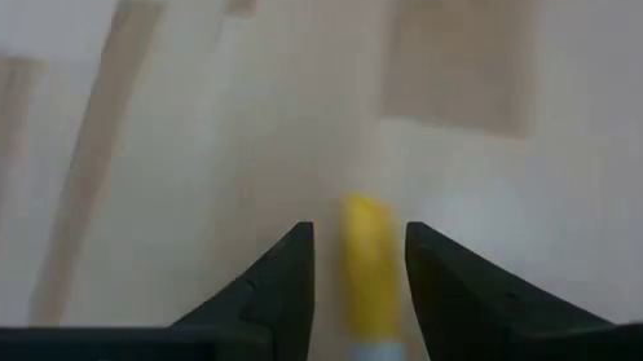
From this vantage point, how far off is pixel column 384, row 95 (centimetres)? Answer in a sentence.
From the lens, pixel column 384, row 95 is about 12.8 centimetres away.
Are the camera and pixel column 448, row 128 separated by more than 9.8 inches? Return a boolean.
false
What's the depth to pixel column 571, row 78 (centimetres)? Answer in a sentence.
The camera sees pixel column 571, row 78 at a depth of 13.1 centimetres.
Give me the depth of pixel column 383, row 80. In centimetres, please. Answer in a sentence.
The distance between the lens and pixel column 383, row 80 is 12.9 centimetres.
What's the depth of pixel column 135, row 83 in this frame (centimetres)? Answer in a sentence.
The z-distance from the camera to pixel column 135, row 83 is 12.6 centimetres.
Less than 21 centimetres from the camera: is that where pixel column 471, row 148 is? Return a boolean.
true
